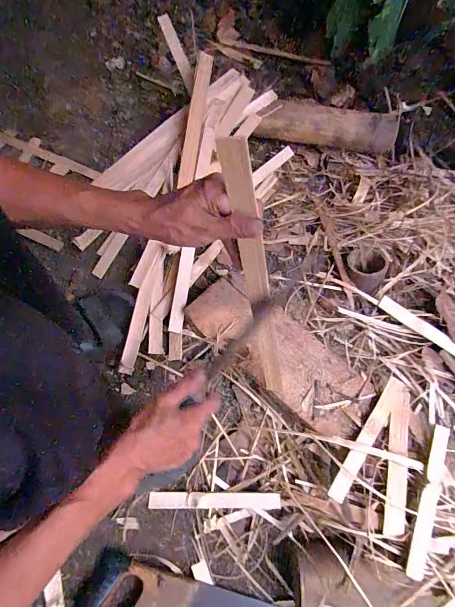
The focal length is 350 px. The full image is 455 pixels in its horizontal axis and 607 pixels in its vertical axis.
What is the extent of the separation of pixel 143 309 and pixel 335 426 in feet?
1.240

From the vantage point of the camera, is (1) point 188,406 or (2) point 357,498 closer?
(1) point 188,406

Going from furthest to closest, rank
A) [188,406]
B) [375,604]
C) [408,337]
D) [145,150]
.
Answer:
[145,150], [408,337], [375,604], [188,406]

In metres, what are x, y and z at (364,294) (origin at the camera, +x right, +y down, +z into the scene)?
(0.248, -0.014, 0.640)

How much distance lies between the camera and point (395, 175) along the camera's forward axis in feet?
2.435

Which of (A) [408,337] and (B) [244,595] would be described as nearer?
(B) [244,595]

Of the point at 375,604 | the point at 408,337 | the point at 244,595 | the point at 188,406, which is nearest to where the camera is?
the point at 188,406

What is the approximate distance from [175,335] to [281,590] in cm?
42.2

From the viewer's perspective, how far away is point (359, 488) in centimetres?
50.7

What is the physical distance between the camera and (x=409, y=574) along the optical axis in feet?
1.485

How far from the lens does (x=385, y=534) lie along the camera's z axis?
47.0cm

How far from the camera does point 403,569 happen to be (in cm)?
45.5

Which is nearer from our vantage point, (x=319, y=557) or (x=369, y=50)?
(x=319, y=557)

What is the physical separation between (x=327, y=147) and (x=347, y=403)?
0.539 meters

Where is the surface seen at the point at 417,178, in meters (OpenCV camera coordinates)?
(0.386, -0.253, 0.729)

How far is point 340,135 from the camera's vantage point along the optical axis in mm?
744

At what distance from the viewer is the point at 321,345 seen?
584mm

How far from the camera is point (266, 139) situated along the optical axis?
78.0 cm

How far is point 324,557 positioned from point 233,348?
12.87 inches

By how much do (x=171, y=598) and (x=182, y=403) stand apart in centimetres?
31.8

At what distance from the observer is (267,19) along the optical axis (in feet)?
2.537

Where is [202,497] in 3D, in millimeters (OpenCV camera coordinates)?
(-40, 306, 535)

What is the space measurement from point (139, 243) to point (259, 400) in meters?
0.362
